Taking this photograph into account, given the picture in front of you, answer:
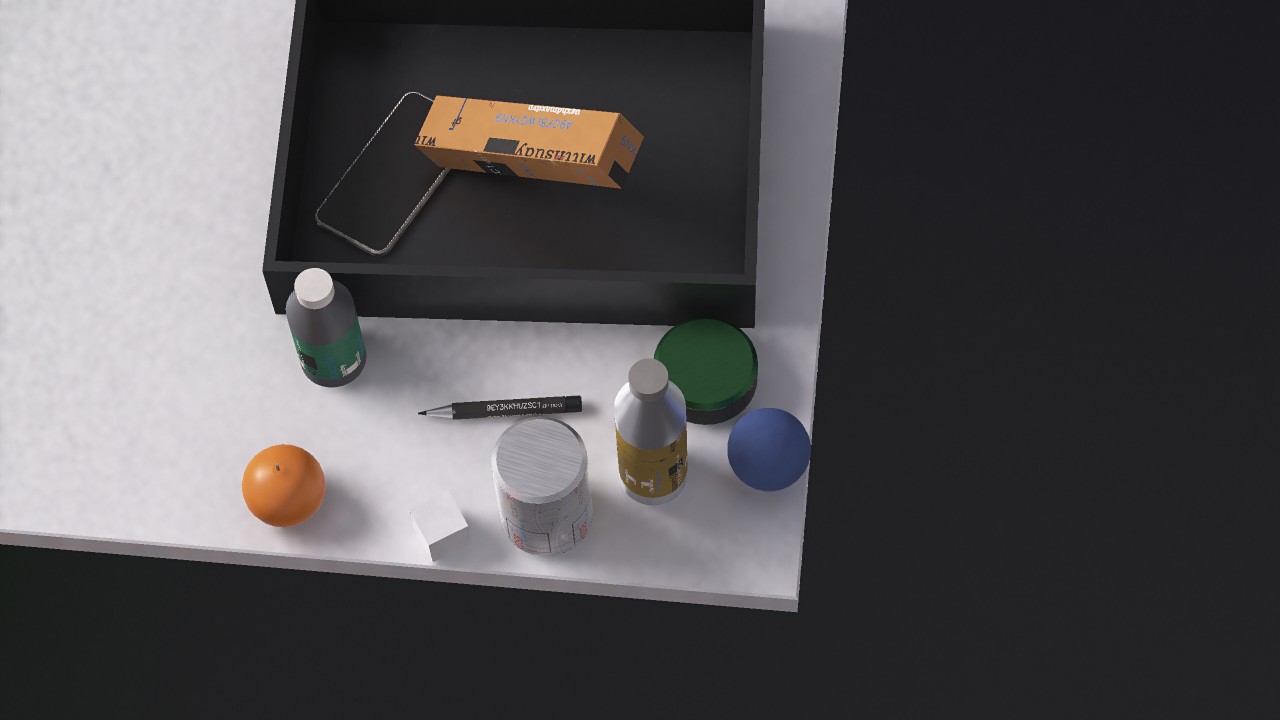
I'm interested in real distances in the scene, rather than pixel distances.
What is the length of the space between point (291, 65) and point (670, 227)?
0.348m

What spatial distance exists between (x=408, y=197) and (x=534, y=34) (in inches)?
7.79

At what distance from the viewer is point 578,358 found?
2290mm

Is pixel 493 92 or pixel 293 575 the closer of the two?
pixel 493 92

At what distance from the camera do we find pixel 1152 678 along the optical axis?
2979 millimetres

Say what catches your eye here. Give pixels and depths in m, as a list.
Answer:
- phone (384, 183): 2.358 m
- bottle (325, 329): 2.202 m

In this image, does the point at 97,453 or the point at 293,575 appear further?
the point at 293,575

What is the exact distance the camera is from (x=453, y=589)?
3.048m

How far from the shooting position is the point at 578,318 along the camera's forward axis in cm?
229.7

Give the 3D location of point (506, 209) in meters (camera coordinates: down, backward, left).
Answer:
(-0.128, -2.353, 0.113)

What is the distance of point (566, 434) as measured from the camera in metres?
2.137

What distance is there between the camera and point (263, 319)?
7.593 ft

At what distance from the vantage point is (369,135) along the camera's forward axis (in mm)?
2390

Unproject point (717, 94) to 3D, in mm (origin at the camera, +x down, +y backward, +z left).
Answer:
(-230, -2399, -67)

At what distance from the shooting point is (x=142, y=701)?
2.998m

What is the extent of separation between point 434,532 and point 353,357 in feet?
0.564

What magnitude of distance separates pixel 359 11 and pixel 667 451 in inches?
21.28

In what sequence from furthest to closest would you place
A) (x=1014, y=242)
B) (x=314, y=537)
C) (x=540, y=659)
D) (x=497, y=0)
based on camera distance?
(x=1014, y=242) → (x=540, y=659) → (x=497, y=0) → (x=314, y=537)
